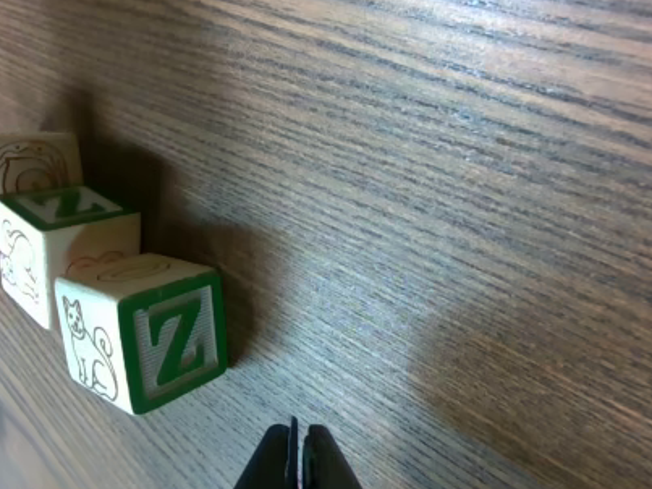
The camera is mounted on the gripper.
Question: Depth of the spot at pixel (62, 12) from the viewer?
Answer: ~15.4 cm

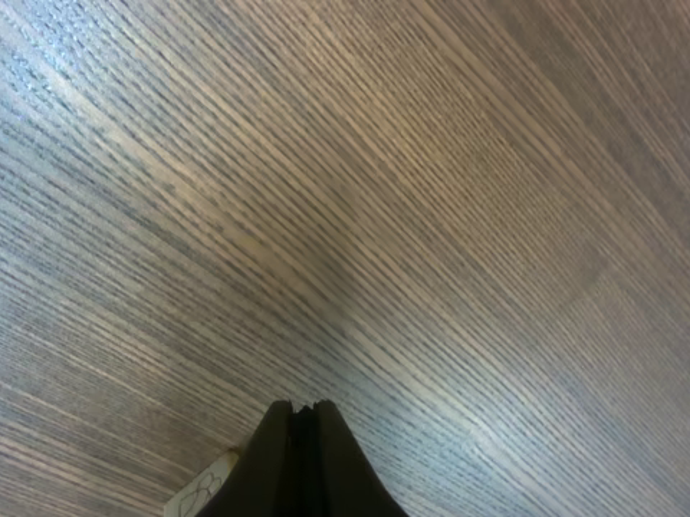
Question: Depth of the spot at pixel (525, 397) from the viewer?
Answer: ~20.4 cm

